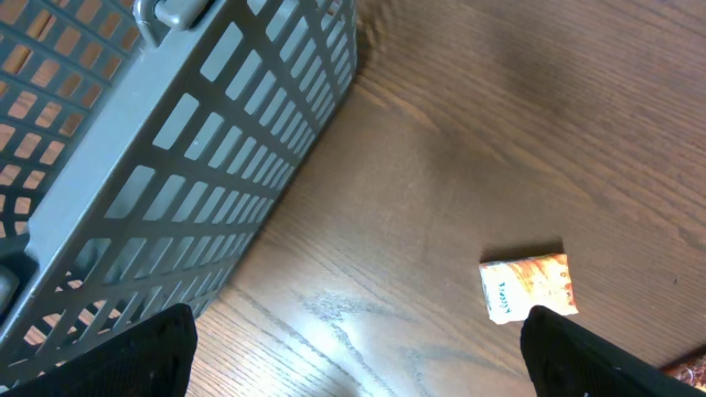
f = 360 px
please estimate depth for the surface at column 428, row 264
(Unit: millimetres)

359

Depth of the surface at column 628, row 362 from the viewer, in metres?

0.064

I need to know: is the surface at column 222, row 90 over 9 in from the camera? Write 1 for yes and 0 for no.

0

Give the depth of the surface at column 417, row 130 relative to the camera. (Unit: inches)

14.8

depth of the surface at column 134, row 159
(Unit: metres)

0.130

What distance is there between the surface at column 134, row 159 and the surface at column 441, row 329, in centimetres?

31.0

